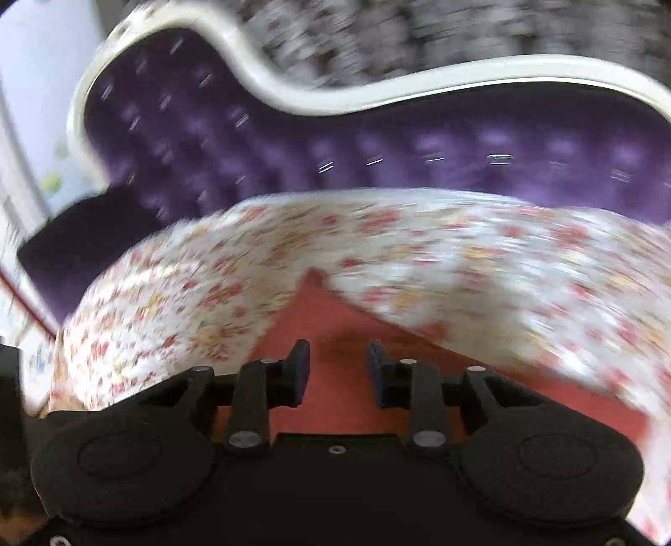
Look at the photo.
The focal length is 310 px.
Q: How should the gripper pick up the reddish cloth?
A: Pinch a raised fold and lift gently
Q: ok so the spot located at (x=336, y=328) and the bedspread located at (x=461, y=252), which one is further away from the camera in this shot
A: The bedspread.
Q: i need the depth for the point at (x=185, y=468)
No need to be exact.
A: 2 inches.
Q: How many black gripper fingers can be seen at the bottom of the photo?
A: There are two black gripper fingers.
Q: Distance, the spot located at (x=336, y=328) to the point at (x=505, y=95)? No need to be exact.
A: 14 inches.
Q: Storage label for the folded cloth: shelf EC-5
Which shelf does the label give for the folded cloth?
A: Shelf EC-5
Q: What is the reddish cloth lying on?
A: The reddish cloth is lying on the floral cover.
